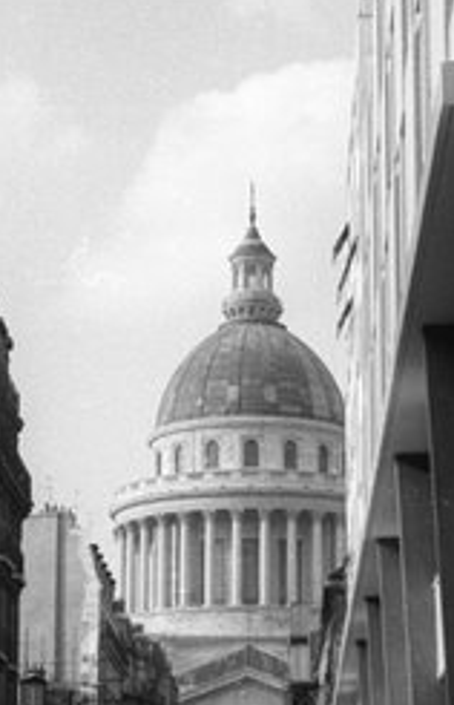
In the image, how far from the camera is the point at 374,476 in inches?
1256

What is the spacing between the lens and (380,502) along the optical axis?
32075 millimetres

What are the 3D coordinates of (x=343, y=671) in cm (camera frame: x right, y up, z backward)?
(264, -723, -5260)

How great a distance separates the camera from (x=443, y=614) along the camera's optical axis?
22478mm

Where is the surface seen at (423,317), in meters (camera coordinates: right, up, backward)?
(1.97, 0.34, -23.44)

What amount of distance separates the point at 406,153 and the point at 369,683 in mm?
17614

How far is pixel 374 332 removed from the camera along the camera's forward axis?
33.8 meters

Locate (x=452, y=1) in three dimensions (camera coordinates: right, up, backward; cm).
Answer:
(209, 325, -2189)

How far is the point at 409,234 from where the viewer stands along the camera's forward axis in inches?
934

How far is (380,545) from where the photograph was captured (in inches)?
1367

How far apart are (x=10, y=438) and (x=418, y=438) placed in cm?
3273

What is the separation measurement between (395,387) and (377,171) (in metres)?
7.83

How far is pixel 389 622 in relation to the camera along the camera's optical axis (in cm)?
3405

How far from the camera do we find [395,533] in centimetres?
3366

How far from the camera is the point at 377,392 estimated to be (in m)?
32.3
